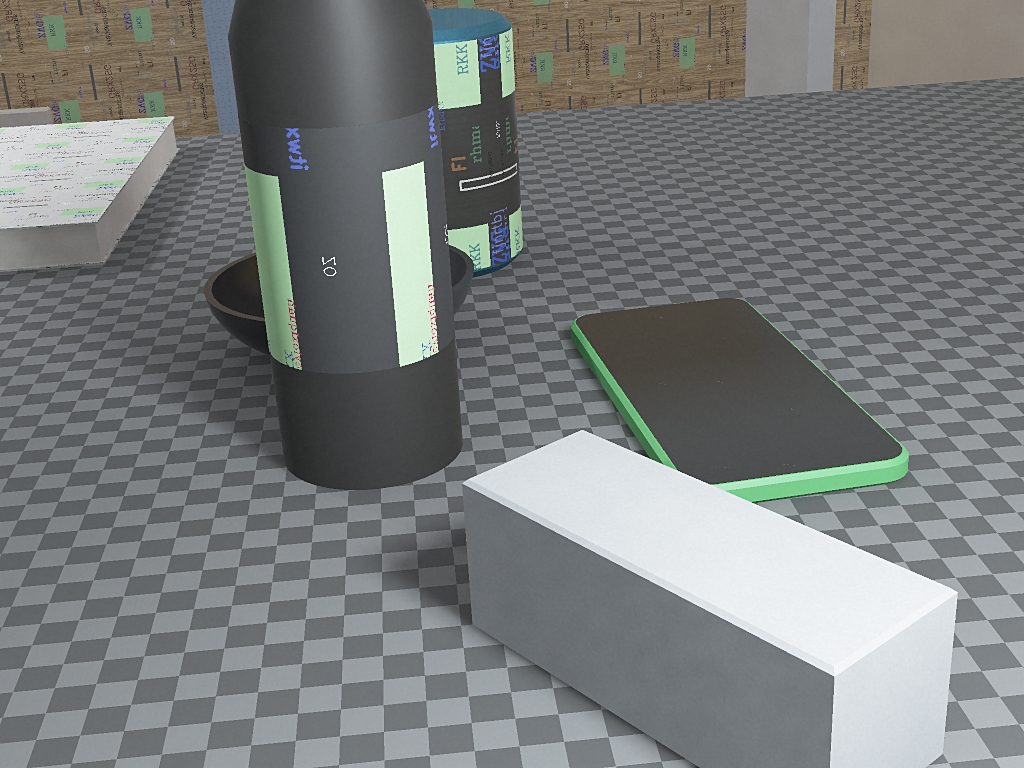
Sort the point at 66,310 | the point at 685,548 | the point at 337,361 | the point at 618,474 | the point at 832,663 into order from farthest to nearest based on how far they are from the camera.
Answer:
the point at 66,310, the point at 337,361, the point at 618,474, the point at 685,548, the point at 832,663

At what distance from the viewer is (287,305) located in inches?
16.04

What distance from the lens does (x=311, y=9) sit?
0.370 metres

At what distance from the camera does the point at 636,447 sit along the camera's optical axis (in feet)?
1.454

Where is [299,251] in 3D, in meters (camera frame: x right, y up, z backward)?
(-0.062, 0.039, -0.397)

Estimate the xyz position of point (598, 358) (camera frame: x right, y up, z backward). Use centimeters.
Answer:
(3.2, 0.9, -49.4)

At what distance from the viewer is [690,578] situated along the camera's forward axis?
0.287 metres

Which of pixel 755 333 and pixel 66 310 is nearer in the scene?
pixel 755 333

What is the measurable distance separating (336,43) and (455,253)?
0.611 feet

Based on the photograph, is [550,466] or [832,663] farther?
[550,466]

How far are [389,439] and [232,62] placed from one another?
122 millimetres

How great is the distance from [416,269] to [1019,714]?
20.6 centimetres

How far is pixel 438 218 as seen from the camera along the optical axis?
16.16 inches

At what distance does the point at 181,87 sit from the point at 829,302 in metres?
3.396

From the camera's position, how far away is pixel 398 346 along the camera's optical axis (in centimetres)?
41.0

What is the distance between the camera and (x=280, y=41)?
1.222 feet

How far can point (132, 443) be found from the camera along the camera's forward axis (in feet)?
1.529
